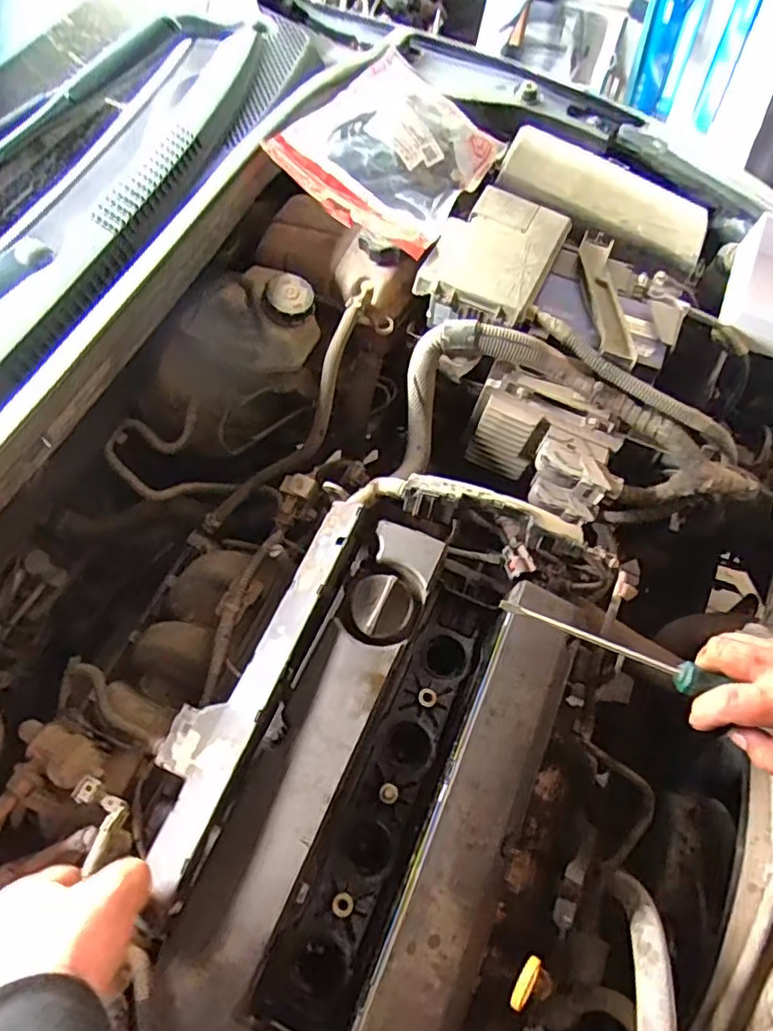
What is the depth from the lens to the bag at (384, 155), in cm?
70.7
